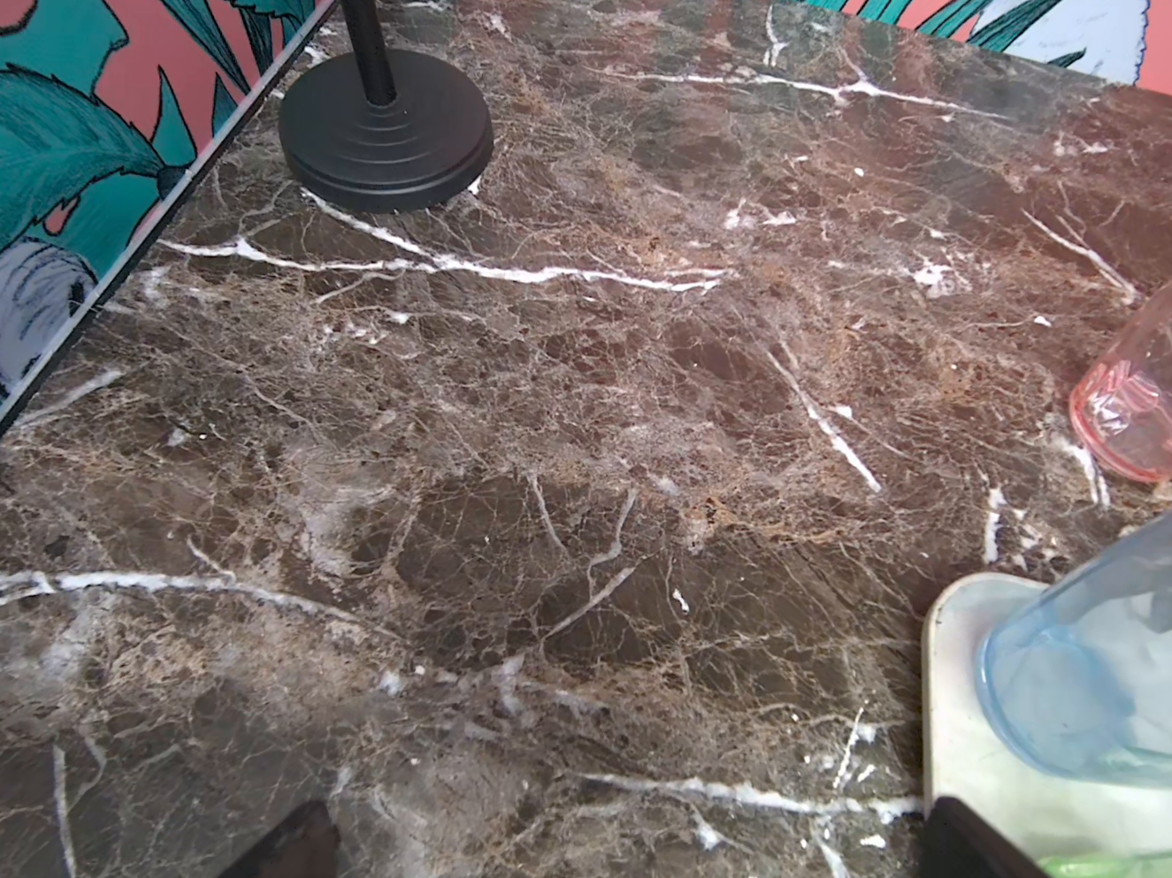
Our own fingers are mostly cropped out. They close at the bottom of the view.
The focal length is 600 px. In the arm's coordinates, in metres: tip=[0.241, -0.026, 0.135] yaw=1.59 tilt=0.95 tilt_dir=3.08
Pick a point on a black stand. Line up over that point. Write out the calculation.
Black stand: pixel (384, 116)
Going straight down, the gripper lands at: (574, 831)
Offset right in the picture ≈ -0.114 m
Offset up in the picture ≈ 0.317 m
Picture right, in the arm's axes = (cos(yaw), sin(yaw)) = (cos(1.59), sin(1.59)) = (-0.019, 1.000)
Picture up, in the arm's axes = (-sin(yaw), cos(yaw)) = (-1.000, -0.019)
Move = offset right × picture right + offset up × picture up = -0.114 × (-0.019, 1.000) + 0.317 × (-1.000, -0.019) = (-0.315, -0.120) m
New position = tip + move = (0.241, -0.026) + (-0.315, -0.120) = (-0.074, -0.146) m
Length of the move = √((-0.315)² + (-0.120)²) = 0.337 m
Already lined up (within 0.02 m)? 0.337 ≥ 0.02, so no
